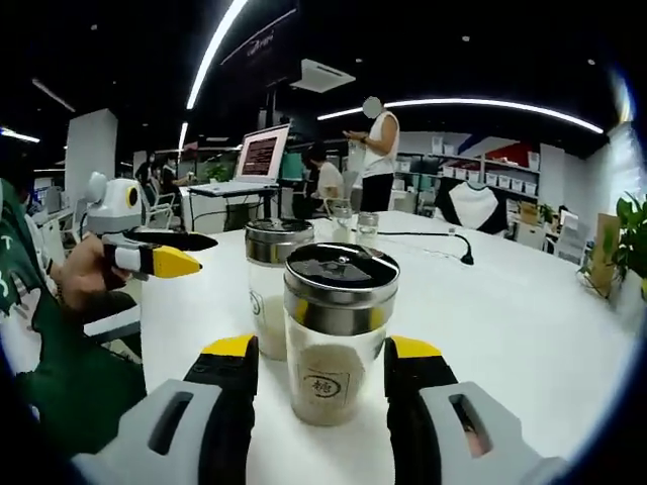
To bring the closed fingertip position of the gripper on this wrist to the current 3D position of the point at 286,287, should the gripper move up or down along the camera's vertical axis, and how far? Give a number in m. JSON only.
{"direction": "up", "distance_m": 0.036}

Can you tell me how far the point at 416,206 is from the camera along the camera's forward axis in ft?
12.239

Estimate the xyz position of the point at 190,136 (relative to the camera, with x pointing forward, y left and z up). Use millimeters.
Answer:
(3886, 3066, 2487)

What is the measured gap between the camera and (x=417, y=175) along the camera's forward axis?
3.565 metres

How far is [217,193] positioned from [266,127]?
449 mm

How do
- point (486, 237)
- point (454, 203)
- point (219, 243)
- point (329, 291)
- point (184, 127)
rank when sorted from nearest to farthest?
point (329, 291) < point (219, 243) < point (486, 237) < point (454, 203) < point (184, 127)

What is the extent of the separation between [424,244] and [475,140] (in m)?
5.039

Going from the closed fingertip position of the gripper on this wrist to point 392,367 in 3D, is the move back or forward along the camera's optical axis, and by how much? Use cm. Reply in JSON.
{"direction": "back", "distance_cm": 5.0}

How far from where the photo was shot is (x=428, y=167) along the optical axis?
3.354 m

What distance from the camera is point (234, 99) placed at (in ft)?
2.455

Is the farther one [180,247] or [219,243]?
[219,243]

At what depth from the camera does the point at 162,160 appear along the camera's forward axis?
10.040ft

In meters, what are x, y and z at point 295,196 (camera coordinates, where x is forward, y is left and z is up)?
(2.510, 0.306, 0.554)

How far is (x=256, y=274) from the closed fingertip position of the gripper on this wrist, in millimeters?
72

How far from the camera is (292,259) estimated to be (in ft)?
0.316

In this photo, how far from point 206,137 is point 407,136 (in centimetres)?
502.5

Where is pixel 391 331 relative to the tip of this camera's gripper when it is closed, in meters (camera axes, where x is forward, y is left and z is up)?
(0.091, -0.069, -0.046)

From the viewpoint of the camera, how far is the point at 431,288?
1.040 feet

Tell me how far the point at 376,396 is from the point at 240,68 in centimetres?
112.3

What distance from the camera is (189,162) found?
3.644 metres

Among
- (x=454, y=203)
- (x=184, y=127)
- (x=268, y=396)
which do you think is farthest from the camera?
(x=184, y=127)

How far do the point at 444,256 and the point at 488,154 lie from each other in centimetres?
493.7

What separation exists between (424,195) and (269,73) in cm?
414.5

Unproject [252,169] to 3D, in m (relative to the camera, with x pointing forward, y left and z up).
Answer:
(0.848, 0.296, 0.316)

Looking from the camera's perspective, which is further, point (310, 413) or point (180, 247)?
point (180, 247)

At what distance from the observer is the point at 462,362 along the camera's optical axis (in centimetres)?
15.9

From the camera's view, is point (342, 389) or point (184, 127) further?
point (184, 127)
